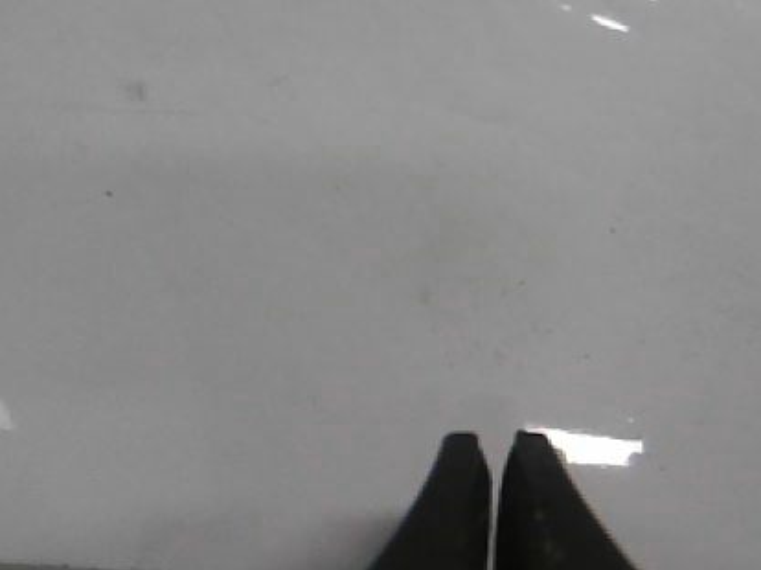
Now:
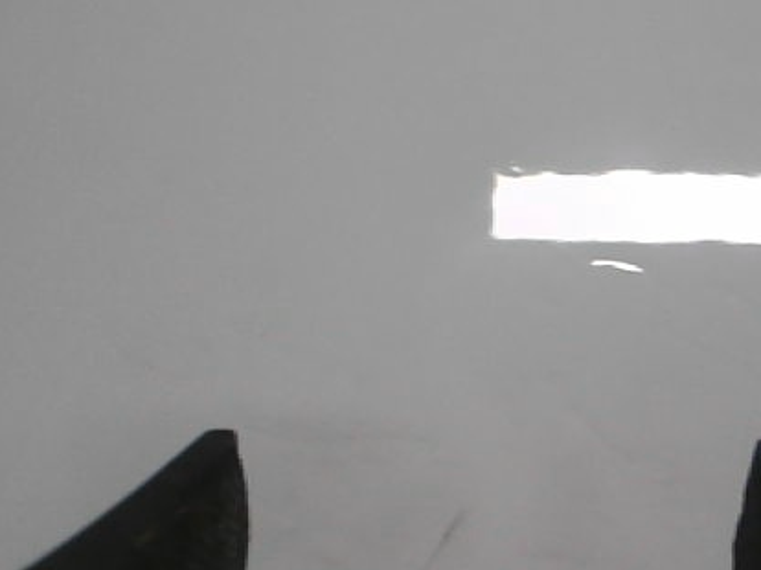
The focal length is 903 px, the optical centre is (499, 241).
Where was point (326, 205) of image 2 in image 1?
out of view
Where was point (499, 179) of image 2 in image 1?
out of view
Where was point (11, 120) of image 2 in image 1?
out of view
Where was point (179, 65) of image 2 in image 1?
out of view
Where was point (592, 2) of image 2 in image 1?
out of view
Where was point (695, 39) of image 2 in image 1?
out of view
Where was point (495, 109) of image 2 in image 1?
out of view
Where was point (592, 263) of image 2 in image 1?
out of view
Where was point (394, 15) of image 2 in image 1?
out of view
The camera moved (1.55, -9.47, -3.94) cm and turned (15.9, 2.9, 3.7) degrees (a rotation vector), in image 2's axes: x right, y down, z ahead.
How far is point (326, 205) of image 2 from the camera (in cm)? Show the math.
Same point in image 1: out of view, so can't triangulate
Depth by eye ≈ 22.6 cm
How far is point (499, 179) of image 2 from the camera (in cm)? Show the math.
Same point in image 1: out of view, so can't triangulate
Depth by eye ≈ 23.3 cm
